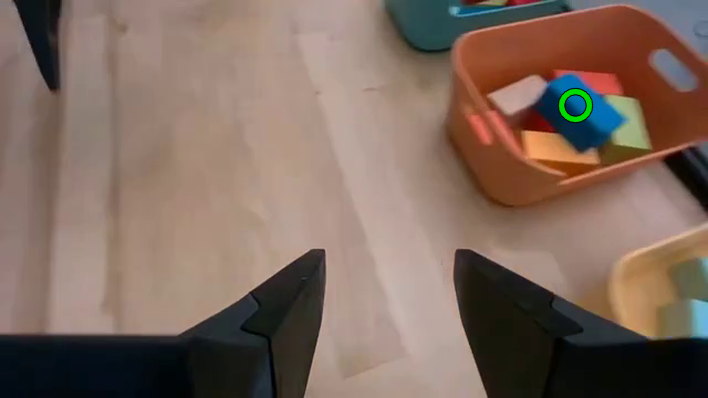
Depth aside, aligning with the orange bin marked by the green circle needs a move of 17 cm right and 3 cm up.
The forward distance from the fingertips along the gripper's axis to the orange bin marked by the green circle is 20 cm.
